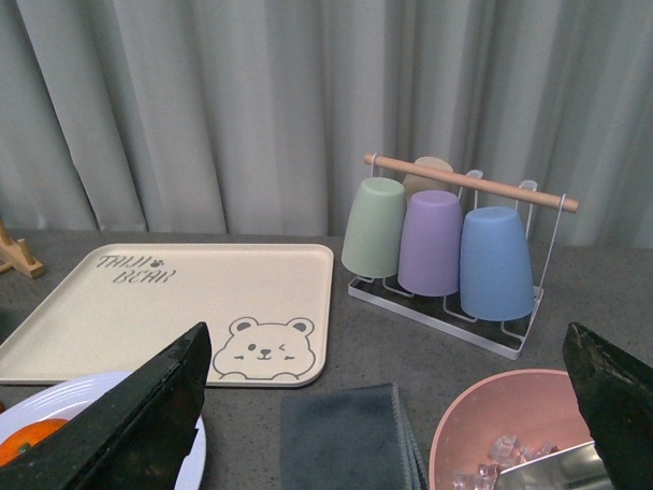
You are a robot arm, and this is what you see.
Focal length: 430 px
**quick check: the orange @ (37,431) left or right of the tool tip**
left

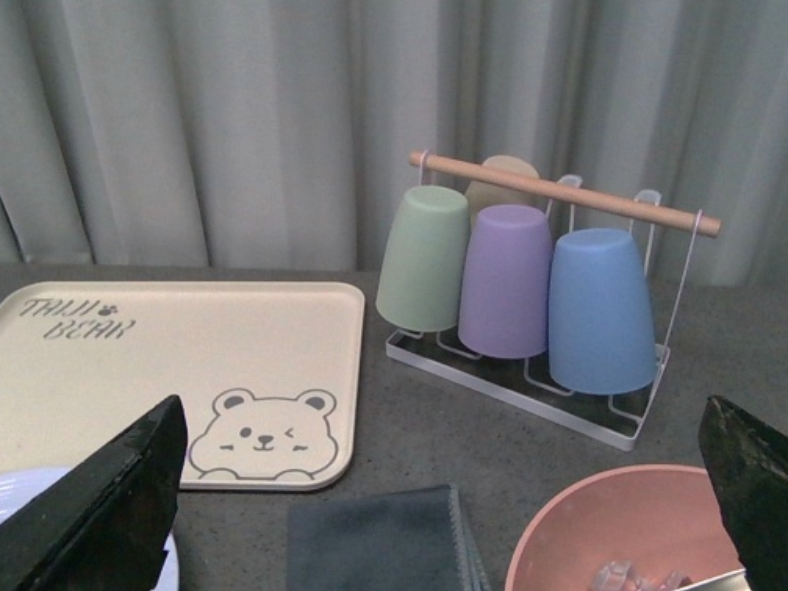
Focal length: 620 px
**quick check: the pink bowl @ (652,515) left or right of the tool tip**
right

